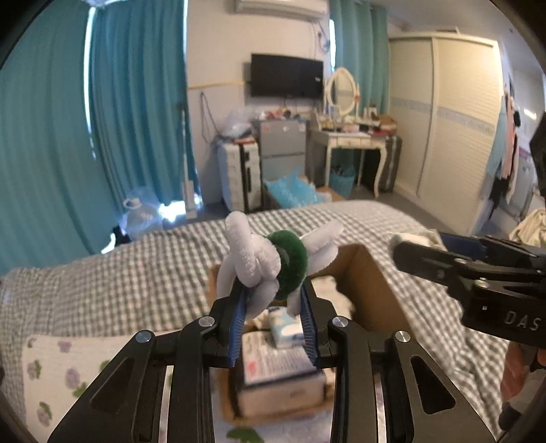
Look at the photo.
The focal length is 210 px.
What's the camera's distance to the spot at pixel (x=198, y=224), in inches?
18.5 inches
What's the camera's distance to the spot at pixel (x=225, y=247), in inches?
16.0 inches
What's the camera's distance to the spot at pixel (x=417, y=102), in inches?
59.6 inches
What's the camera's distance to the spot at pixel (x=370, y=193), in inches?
83.1 inches
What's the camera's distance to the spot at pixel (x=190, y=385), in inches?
1.7 inches
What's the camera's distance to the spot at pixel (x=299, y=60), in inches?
56.1 inches
